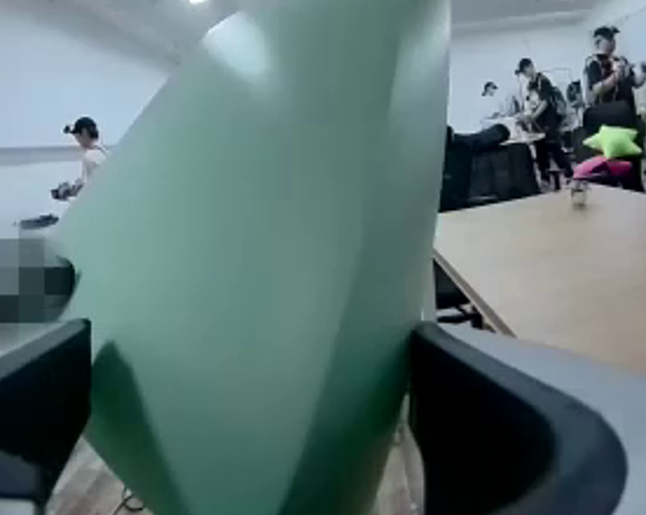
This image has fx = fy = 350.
**Judging by depth only, is the point at (459, 356) nearer to the viewer than the point at (134, 73)? (yes/no)**
yes

**Judging by depth only, is the point at (122, 64) nearer to the viewer than the point at (29, 134)? (yes/no)**
no

**Judging by depth only, is the point at (347, 448) nearer to the viewer than the point at (459, 19)? (yes/no)**
yes

**What's the depth of the point at (47, 115) in this frame? [feet] No need to be exact. Leave out the unit.**
7

**distance the point at (347, 448) and the point at (134, 73)
[feet] No need to be exact. Leave out the unit.**
16

